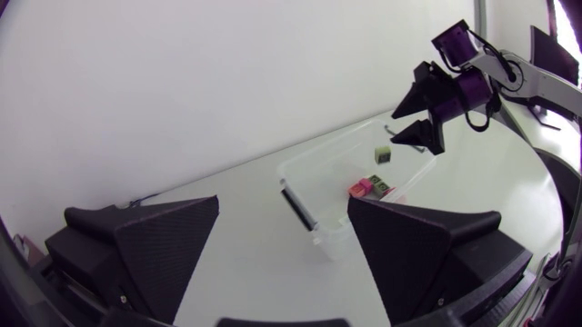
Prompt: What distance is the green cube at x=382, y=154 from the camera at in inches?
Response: 15.4

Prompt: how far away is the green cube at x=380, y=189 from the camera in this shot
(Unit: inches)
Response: 18.7

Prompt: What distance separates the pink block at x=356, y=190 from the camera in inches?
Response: 19.5

